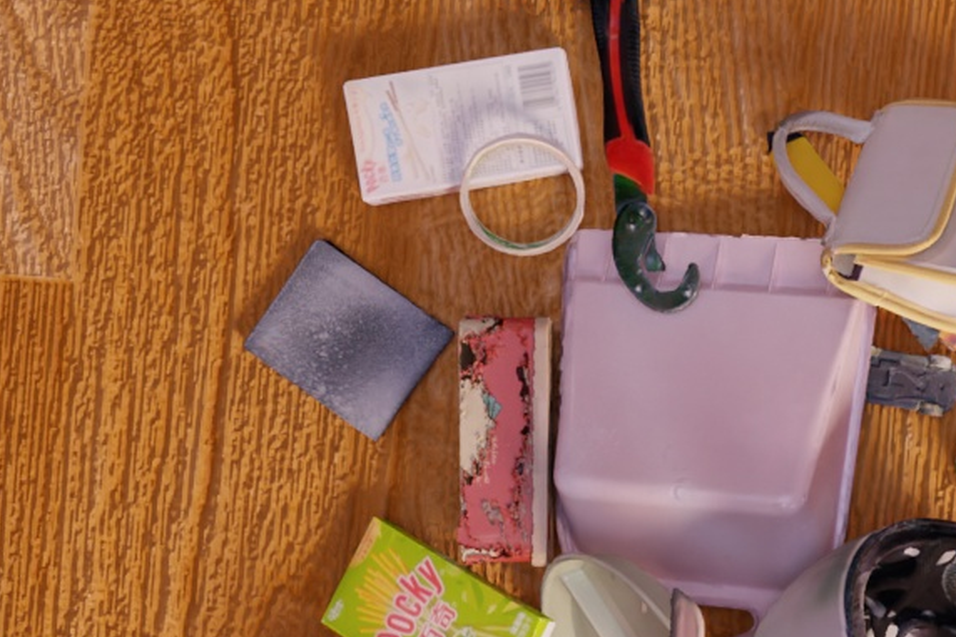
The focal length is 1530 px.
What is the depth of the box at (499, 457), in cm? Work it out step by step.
Opposite edges: (503, 318), (503, 563)
Actual size ≈ 16.7 cm
Size in pixels = 563 - 318 = 245 px
Distance from the camera = focal length · actual size / size in pixels = 1530 · 16.7 / 245 = 104.3 cm
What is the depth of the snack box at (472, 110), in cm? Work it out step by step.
Opposite edges: (352, 145), (575, 108)
Actual size ≈ 15.8 cm
Size in pixels = √((575 - 352)² + (145 - 108)²) = 226 px
Distance from the camera = focal length · actual size / size in pixels = 1530 · 15.8 / 226 = 107.0 cm
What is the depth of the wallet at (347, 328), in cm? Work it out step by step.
Opposite edges: (280, 289), (416, 385)
Actual size ≈ 11.8 cm
Size in pixels = √((416 - 280)² + (385 - 289)²) = 166 px
Distance from the camera = focal length · actual size / size in pixels = 1530 · 11.8 / 166 = 108.8 cm
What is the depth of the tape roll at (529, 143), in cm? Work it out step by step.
Opposite edges: (458, 194), (586, 194)
Actual size ≈ 8.9 cm
Size in pixels = 586 - 458 = 128 px
Distance from the camera = focal length · actual size / size in pixels = 1530 · 8.9 / 128 = 106.4 cm
